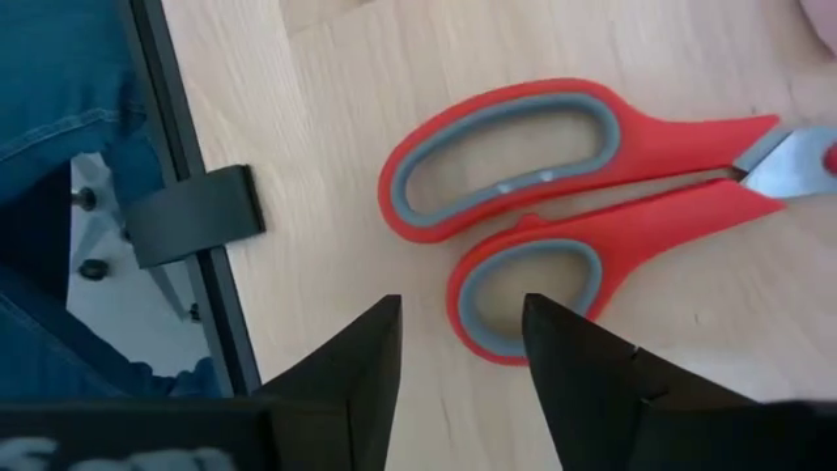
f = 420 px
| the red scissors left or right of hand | right |
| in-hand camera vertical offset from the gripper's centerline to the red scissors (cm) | 1.8 up |
